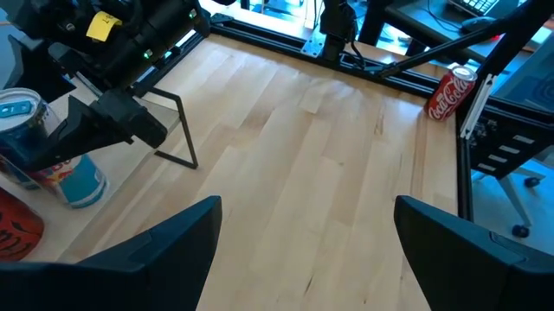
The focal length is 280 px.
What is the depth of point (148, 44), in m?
0.253
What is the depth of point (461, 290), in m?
0.071
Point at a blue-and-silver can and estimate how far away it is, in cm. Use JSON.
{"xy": [74, 180], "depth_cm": 28.5}
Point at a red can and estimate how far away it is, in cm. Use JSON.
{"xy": [456, 85], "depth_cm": 60.6}
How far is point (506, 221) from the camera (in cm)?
148.2
